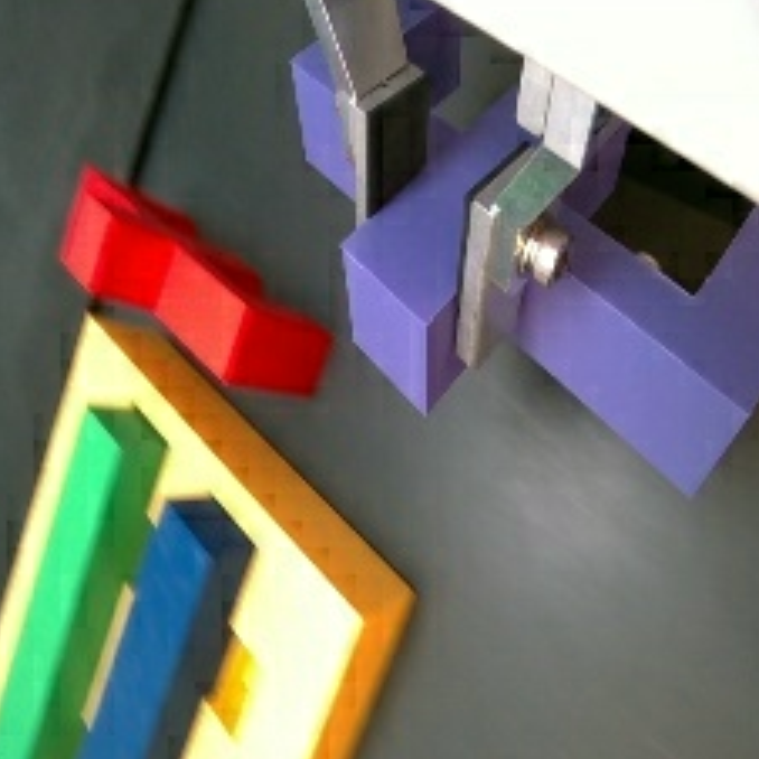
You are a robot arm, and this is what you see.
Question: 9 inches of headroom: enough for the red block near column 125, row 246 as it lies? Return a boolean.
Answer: true

